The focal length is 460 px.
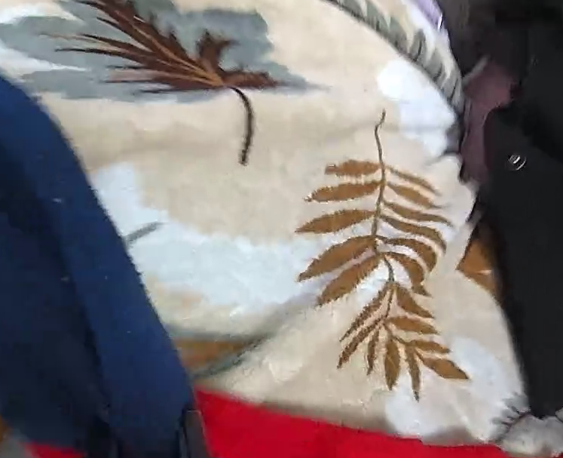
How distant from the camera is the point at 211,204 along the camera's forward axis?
191 millimetres

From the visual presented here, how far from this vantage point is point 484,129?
1.081 ft

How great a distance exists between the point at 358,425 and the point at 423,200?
0.485ft

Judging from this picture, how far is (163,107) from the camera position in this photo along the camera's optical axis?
189mm

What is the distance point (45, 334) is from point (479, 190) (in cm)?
32.2

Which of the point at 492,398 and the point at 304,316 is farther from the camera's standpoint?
the point at 492,398

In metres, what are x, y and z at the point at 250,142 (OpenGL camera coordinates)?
(-0.013, 0.040, -0.214)

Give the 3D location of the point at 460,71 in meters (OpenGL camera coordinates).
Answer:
(0.157, 0.134, -0.359)

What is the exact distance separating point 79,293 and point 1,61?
0.123 m

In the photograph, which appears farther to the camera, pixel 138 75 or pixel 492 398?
pixel 492 398

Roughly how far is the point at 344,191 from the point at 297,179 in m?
0.031

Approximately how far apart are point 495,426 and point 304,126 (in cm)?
21.3

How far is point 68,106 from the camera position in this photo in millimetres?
168

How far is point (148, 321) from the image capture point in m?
0.118

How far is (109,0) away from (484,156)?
27.2 cm

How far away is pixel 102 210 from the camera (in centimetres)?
12.8

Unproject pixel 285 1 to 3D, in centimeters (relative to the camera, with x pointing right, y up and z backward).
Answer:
(1.1, 14.3, -27.0)

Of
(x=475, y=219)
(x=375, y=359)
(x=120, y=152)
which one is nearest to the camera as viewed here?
(x=120, y=152)

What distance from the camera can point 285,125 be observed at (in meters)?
0.230

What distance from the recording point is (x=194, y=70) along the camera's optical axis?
0.216 m

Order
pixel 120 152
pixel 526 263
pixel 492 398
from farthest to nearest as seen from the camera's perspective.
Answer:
pixel 526 263 → pixel 492 398 → pixel 120 152

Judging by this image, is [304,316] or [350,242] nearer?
[304,316]

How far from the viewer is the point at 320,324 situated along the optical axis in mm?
186
